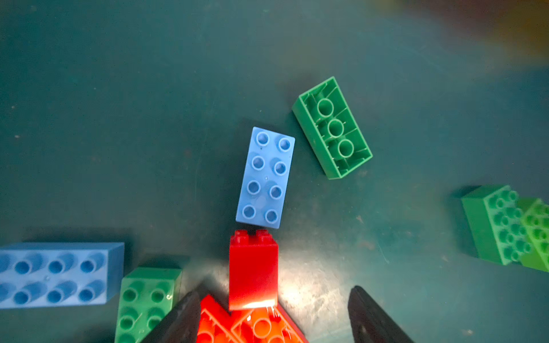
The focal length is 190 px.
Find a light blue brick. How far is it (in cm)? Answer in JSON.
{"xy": [271, 145], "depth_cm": 13.8}
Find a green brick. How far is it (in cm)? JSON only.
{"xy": [321, 110], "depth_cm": 15.0}
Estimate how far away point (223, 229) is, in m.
0.15
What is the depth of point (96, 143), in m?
0.14
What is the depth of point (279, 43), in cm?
15.9
